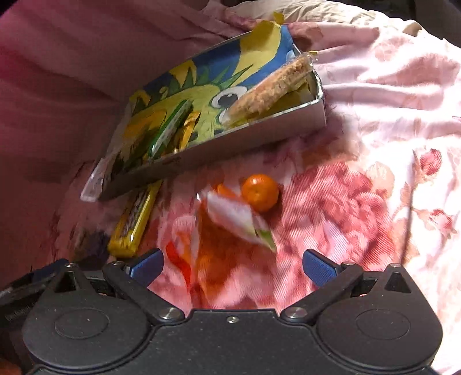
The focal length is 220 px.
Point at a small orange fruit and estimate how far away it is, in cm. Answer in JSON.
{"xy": [260, 190], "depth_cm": 18.5}
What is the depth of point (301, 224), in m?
0.179
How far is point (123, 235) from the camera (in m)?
0.217
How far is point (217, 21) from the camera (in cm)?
36.6
